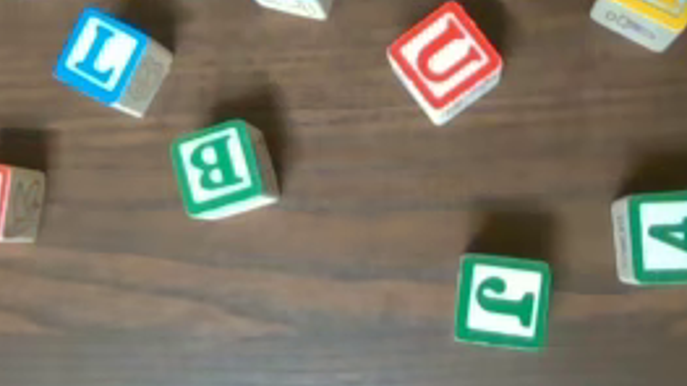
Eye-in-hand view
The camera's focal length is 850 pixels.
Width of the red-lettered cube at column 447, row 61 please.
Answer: For the red-lettered cube at column 447, row 61, the width is 3.1 cm.
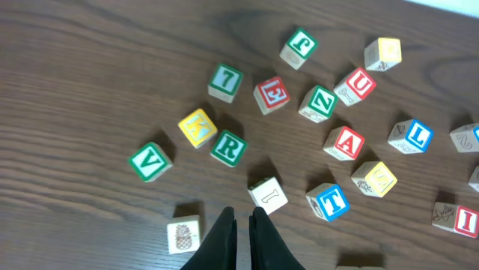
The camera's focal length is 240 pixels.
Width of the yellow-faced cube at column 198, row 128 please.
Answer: For the yellow-faced cube at column 198, row 128, the width is 3.0 cm.
